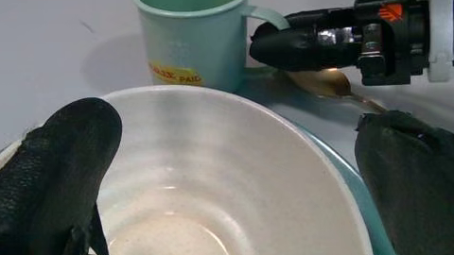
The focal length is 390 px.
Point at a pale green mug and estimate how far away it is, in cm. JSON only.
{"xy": [195, 44], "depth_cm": 24.2}
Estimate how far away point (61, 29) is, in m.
0.352
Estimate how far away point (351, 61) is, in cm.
23.0
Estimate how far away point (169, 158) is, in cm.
20.8
